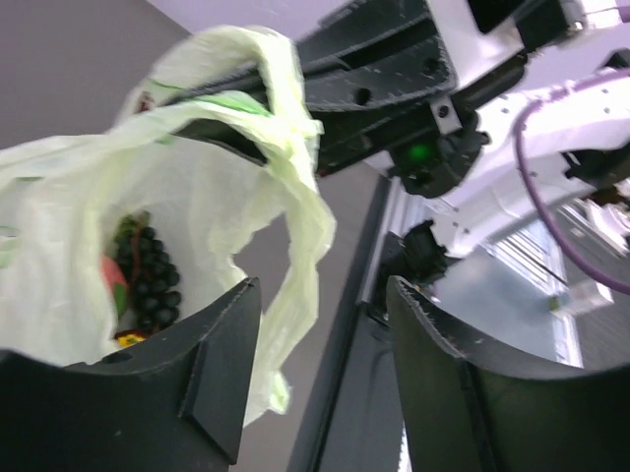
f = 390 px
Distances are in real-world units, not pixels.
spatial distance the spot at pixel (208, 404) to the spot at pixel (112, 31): 75.3 cm
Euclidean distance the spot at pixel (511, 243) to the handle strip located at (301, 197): 101.1 cm
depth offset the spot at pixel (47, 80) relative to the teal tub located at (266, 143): can't see any teal tub
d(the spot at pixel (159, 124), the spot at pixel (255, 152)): 5.2 cm
